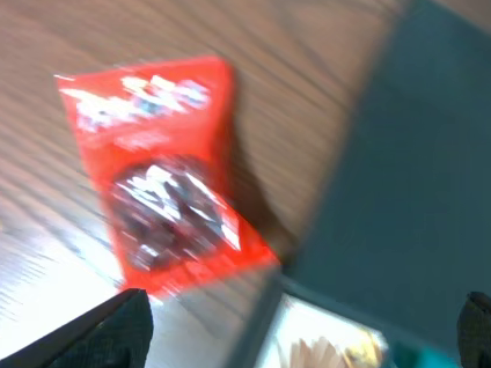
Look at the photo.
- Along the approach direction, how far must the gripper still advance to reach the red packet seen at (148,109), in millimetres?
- 190 mm
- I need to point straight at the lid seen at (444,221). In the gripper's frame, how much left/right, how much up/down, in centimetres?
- 9.8 cm to the right and 6.9 cm down
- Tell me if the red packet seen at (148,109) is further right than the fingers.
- No
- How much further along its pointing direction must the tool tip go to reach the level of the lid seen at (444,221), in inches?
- 5.9 in
